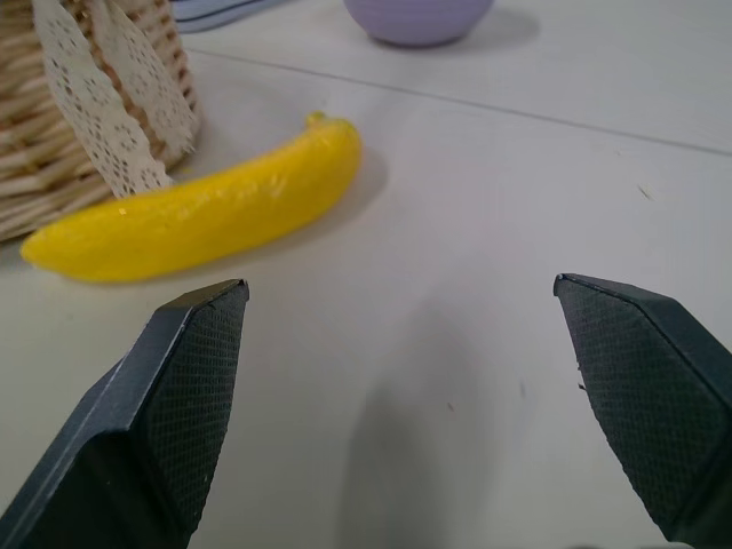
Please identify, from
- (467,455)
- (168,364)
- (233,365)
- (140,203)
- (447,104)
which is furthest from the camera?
(447,104)

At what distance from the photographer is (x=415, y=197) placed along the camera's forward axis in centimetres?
21.2

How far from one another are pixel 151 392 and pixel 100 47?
180 mm

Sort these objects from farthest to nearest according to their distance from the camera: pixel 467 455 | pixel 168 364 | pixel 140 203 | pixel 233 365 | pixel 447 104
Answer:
pixel 447 104
pixel 140 203
pixel 467 455
pixel 233 365
pixel 168 364

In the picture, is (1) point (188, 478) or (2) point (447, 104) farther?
(2) point (447, 104)

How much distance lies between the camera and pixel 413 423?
0.132 metres

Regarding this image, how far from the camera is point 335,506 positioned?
0.381 feet

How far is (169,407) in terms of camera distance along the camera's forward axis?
0.063m

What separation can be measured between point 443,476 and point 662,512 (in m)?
0.062

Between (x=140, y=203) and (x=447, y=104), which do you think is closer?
(x=140, y=203)

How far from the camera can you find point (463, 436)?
0.424 ft

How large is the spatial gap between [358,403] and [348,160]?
0.368ft

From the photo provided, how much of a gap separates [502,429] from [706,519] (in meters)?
0.070

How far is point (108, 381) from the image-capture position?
61 millimetres

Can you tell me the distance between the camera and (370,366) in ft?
0.479

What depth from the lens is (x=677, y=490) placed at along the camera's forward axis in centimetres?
6.4

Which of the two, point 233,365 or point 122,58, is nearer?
point 233,365

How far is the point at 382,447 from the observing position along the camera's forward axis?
128mm

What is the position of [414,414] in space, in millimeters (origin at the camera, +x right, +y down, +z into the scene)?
(16, 42, 134)

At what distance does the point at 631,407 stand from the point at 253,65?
1.117 ft

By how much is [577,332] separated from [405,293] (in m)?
0.078

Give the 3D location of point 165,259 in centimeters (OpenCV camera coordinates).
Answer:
(-7.8, -0.6, 17.9)

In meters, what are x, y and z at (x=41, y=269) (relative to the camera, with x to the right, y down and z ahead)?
(-0.137, -0.002, 0.193)
